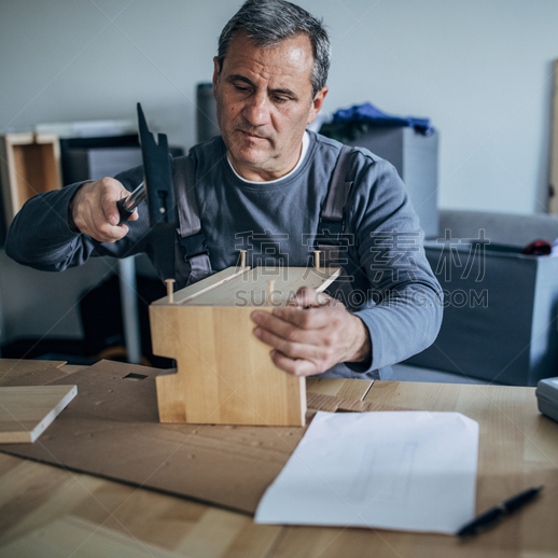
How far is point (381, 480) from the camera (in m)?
0.687
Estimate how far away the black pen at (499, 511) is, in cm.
61.5
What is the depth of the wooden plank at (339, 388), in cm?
97.1
